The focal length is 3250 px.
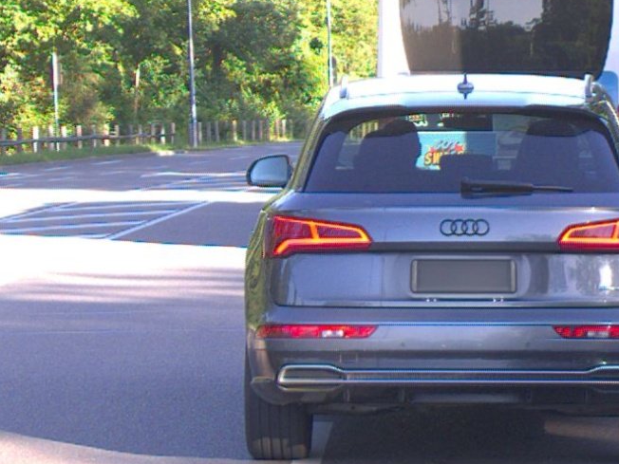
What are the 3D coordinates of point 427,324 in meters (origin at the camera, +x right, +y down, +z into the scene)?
(0.46, 0.35, 12.63)

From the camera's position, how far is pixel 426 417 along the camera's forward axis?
498 inches

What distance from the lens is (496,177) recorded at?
505 inches

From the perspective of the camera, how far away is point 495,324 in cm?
1252

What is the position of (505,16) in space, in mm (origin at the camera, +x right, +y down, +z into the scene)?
(1872, -2044, 31044)

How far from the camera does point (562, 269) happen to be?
12556 mm

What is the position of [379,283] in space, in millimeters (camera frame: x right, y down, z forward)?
(272, 198, 12680)

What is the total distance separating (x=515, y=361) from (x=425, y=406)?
1.27ft

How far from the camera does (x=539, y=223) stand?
41.3 ft

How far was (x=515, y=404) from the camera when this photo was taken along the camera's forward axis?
12553mm

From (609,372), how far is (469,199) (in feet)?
2.82

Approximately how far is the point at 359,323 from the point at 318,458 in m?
0.84

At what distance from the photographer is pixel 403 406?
1257 cm

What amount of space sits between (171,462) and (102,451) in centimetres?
51

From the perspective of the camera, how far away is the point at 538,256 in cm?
1263

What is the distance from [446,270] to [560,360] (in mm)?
557

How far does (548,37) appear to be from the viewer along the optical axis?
31012 millimetres
